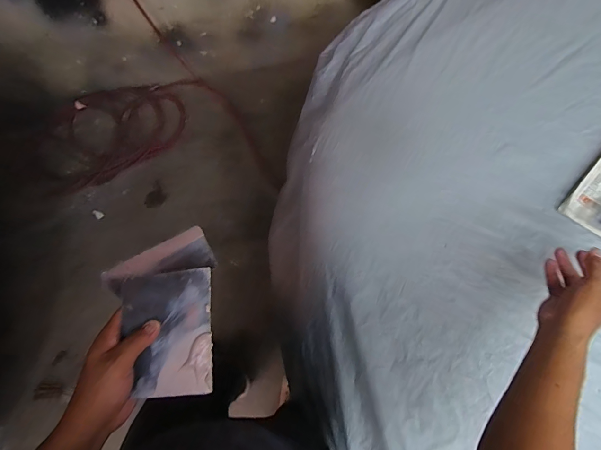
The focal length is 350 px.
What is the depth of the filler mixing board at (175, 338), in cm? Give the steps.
Edges: (166, 272), (166, 396)
Physical size ≈ 14.4 cm
Size in pixels = 396 - 272 = 124 px
Distance = focal length × physical size / size in pixels = 350 × 14.4 / 124 = 40.6 cm
